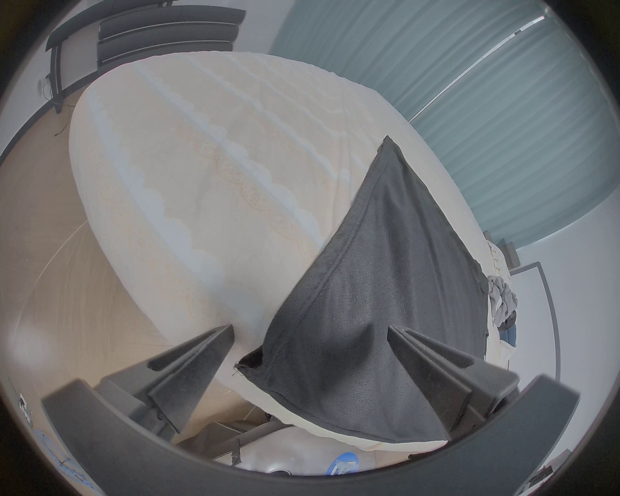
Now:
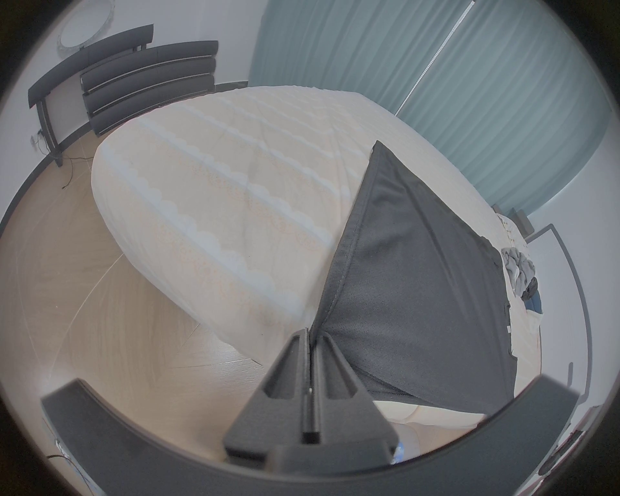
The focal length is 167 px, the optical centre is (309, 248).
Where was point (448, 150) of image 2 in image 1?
[452, 168]
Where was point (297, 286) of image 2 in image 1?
[257, 284]
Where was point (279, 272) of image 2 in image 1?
[235, 260]
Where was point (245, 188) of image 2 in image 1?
[220, 145]
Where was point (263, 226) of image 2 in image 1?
[227, 194]
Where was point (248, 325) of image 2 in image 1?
[182, 325]
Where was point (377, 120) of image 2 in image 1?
[389, 119]
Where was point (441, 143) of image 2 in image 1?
[447, 159]
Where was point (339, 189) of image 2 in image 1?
[337, 171]
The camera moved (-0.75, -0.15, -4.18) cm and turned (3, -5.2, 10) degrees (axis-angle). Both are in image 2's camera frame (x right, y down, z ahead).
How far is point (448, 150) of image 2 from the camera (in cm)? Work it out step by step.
In image 1: (452, 168)
Lens distortion: too large to triangulate
Depth ≈ 105.2 cm
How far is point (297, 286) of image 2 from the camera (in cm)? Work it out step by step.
In image 1: (257, 284)
Lens distortion: small
Without the rotation = (257, 284) rotated by (-3, 5.2, -10) degrees = (280, 299)
Shift in x = 280 - 297 = -17 px
Pixels from centre = 280 - 309 = -29 px
Depth = (focal length · move right - pixels from centre · move ahead) / shift = (167 · (-0.75) - (-29) · (-4.18)) / (-17) = (-125.25 - 121.22) / (-17) = -246.47 / (-17) = 14.5 cm
